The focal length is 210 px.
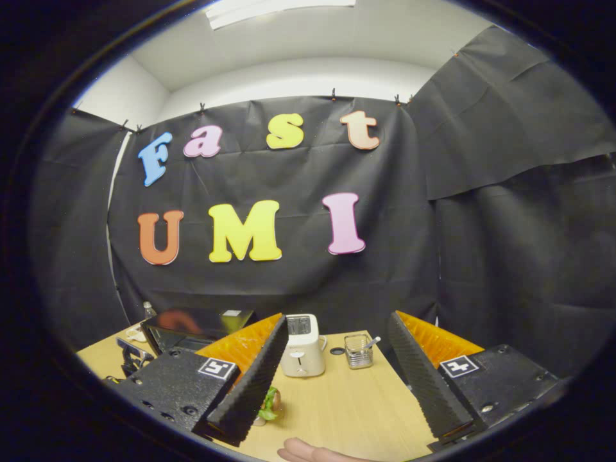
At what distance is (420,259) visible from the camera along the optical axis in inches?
35.98

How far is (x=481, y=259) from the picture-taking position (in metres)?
0.576

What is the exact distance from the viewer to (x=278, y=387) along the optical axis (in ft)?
1.453

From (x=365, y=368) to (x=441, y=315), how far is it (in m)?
0.576

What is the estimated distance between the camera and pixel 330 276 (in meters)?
0.929

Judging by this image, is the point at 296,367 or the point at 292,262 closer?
the point at 296,367

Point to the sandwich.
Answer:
(269, 403)

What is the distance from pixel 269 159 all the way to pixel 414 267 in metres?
0.961

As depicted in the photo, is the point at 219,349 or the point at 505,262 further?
the point at 505,262

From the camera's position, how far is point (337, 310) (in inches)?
35.91

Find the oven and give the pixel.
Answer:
(193, 324)

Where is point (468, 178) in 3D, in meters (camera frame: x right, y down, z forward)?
(0.630, -0.245, 0.615)

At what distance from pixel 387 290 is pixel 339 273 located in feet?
0.868

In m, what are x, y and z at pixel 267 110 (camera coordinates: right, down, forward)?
(-0.261, -0.797, 1.007)

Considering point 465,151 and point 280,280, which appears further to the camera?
point 280,280

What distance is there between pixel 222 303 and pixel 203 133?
42.11 inches

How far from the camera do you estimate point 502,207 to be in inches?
18.05

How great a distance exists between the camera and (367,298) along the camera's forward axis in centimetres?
91.6

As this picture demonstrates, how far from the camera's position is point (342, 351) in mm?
664
